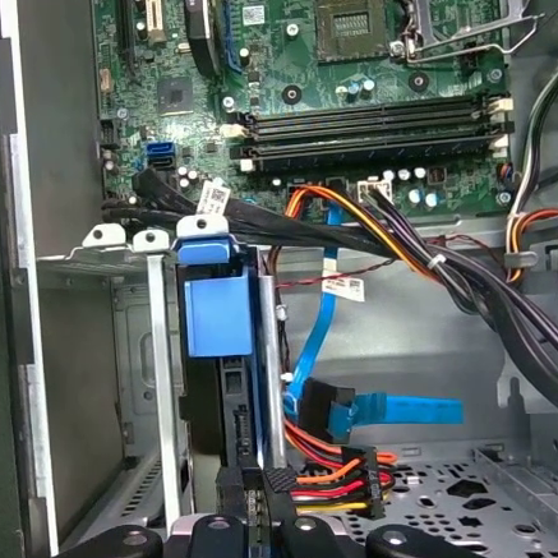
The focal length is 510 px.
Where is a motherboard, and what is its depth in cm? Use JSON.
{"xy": [326, 61], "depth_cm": 30.3}
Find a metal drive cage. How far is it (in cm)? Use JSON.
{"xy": [158, 369], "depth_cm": 17.6}
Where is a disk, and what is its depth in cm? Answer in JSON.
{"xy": [221, 356], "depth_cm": 17.5}
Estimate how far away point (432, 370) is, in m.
0.318
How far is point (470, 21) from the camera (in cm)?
29.6
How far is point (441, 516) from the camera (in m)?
0.242
